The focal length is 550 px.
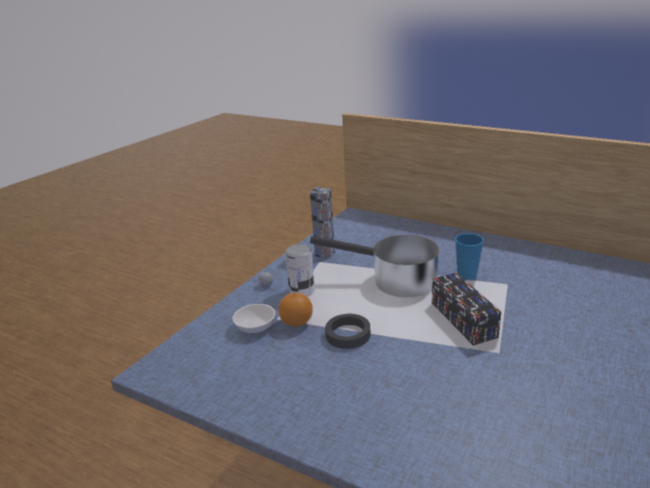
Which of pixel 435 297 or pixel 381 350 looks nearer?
pixel 381 350

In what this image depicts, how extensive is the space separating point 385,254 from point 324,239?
178mm

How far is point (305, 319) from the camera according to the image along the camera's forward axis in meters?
1.27

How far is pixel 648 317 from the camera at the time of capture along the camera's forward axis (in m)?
1.23

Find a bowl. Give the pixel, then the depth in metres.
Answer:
(253, 318), 1.330 metres

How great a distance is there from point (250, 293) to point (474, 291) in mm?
574

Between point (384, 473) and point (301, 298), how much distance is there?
472 mm

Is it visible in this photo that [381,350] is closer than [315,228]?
Yes

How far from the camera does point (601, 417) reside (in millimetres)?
970

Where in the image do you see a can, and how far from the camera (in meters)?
[300,269], 1.370 meters

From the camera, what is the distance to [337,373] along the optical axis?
1.14 metres

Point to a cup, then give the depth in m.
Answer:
(468,255), 1.388 m

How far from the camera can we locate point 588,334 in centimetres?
118.8

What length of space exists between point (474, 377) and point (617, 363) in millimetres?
304

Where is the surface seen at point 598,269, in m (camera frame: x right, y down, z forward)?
(0.738, 0.069, 1.432)

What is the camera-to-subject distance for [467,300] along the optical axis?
121.3 cm

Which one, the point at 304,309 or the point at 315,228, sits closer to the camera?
the point at 304,309

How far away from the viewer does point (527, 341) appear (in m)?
1.18

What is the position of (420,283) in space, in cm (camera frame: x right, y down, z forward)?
(23.8, 9.8, 135.8)

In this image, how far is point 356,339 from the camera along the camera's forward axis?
1.20 metres
